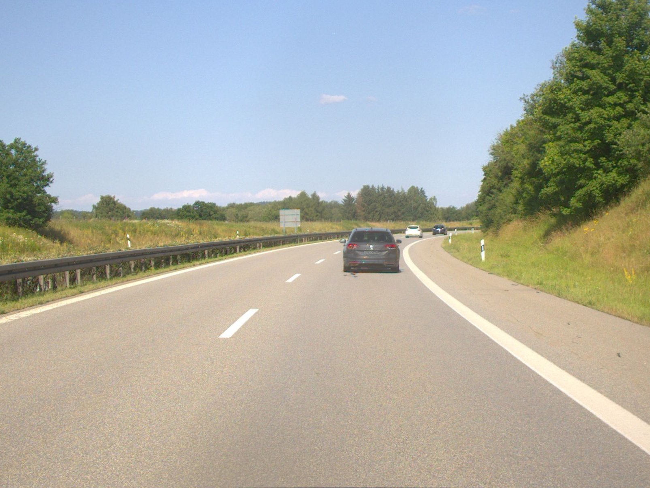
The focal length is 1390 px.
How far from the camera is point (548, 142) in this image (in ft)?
253

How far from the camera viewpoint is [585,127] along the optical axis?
6252 centimetres

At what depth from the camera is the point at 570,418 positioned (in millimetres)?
10967

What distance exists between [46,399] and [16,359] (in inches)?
140

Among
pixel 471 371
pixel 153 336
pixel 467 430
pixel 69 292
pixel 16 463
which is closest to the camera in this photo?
pixel 16 463

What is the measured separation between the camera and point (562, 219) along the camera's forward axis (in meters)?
74.1

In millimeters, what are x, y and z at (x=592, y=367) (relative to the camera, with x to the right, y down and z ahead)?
(2877, 1310, 14920)

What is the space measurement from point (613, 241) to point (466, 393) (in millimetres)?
41239

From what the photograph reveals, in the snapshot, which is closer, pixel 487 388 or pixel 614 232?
pixel 487 388

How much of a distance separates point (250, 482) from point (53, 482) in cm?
118

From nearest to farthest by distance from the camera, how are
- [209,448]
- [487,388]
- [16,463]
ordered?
[16,463] → [209,448] → [487,388]

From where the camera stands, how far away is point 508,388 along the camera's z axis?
1287 cm

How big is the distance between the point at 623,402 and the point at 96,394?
459 cm

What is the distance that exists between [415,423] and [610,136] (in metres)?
53.6

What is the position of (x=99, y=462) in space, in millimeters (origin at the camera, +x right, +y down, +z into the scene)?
(-1442, 1383, 8924)

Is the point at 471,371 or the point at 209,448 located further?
the point at 471,371

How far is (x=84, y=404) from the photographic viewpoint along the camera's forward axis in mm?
11615

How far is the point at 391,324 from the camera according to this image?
20706 mm

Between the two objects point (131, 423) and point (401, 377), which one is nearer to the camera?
point (131, 423)

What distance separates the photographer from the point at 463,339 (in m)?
18.2

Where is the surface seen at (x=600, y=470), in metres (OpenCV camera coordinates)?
(1.73, 1.41, 8.73)

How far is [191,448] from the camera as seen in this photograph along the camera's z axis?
9.40 metres

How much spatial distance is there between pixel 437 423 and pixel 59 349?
7096 millimetres
